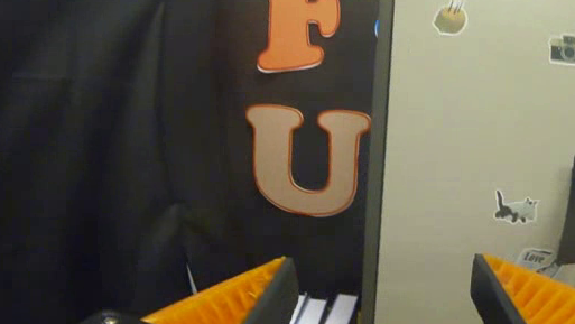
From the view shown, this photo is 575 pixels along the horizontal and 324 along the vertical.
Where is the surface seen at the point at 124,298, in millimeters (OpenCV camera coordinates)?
(-445, 420, 809)

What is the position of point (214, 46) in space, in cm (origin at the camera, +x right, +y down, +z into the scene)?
(-22.4, -36.0, 97.5)

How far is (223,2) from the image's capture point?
3.129 ft

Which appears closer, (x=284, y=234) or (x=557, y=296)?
(x=557, y=296)

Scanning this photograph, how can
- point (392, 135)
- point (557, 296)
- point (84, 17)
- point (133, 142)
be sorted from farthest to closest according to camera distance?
point (133, 142) → point (84, 17) → point (392, 135) → point (557, 296)

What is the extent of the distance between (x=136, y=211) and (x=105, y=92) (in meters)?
0.339

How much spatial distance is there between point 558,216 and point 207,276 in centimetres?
95.5

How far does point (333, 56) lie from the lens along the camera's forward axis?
85.2 centimetres

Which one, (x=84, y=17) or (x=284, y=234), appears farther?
(x=284, y=234)

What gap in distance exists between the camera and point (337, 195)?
35.39 inches

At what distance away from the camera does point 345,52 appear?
2.758 feet

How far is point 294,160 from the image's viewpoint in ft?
3.027

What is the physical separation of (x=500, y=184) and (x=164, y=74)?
90.8 cm

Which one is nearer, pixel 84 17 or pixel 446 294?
pixel 446 294

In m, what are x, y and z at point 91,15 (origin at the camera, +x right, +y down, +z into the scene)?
(-0.505, -0.351, 0.713)

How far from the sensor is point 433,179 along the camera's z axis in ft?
1.255

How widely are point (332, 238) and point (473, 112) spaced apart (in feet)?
2.127

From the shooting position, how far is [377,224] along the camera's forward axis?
0.417 m

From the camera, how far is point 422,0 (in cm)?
35.6

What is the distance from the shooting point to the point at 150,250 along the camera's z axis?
91.3cm

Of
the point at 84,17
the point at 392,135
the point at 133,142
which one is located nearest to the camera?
the point at 392,135

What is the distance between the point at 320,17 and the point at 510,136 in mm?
674

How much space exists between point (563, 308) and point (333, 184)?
0.817 meters
